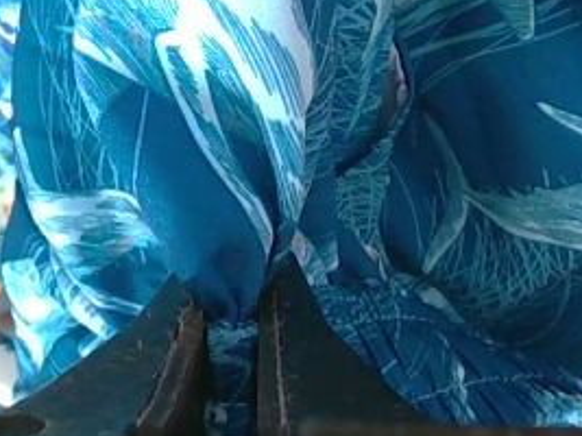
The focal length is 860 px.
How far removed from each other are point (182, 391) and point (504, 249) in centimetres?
11.2

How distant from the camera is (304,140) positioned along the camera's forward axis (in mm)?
114

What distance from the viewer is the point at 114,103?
122 mm

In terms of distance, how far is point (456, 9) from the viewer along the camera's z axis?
166mm

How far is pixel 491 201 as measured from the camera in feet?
0.591

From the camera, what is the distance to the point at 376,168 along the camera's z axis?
6.76 inches

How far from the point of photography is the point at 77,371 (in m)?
0.090

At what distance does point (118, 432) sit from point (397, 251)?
0.385ft

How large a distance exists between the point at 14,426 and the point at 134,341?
0.027m

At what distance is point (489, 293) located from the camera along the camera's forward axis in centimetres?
18.6

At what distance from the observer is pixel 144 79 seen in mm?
119

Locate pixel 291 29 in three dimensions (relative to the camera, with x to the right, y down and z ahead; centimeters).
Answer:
(0.0, -2.4, 10.8)

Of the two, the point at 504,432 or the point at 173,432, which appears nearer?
the point at 504,432

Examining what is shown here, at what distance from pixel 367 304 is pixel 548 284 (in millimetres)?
47

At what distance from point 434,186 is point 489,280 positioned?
0.024m

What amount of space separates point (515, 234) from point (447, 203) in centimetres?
1.5

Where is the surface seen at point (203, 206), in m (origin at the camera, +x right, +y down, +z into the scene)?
(-0.012, -0.002, 0.116)

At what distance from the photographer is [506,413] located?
152 mm

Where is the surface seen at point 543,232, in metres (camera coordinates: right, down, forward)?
(0.052, 0.003, 0.179)
